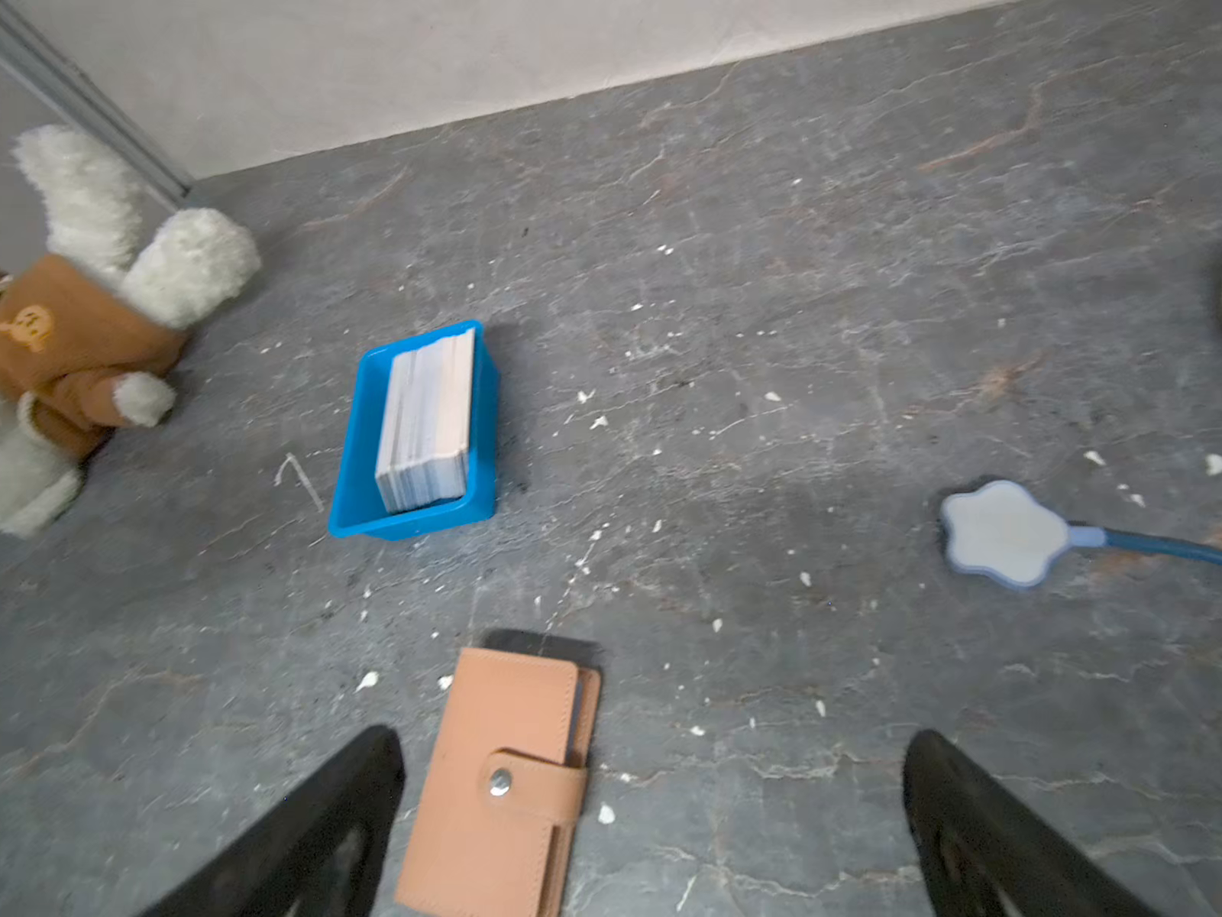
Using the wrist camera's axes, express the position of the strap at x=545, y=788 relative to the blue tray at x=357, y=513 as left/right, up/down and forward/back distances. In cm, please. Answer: 13.3 cm to the right / 11.0 cm down / 8.2 cm back.
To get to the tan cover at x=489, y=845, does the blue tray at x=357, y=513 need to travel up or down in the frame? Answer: Down.
